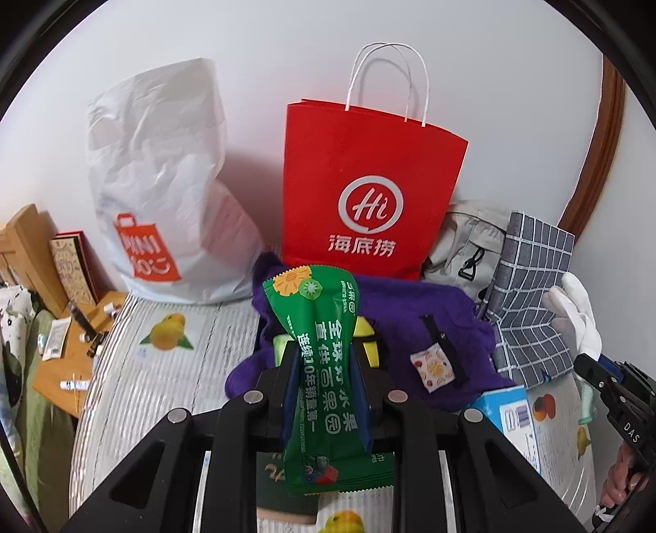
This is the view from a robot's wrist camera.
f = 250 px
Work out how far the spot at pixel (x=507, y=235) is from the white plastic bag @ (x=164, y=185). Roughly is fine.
18 in.
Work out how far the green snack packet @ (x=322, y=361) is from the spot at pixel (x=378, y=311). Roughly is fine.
11 in.
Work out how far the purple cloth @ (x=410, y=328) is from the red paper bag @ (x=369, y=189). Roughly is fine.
9 in.
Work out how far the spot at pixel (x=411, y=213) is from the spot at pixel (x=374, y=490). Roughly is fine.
14 in.
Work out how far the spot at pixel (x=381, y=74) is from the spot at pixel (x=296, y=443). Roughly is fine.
17 in.
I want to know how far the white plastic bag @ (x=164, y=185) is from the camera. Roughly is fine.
8 in.
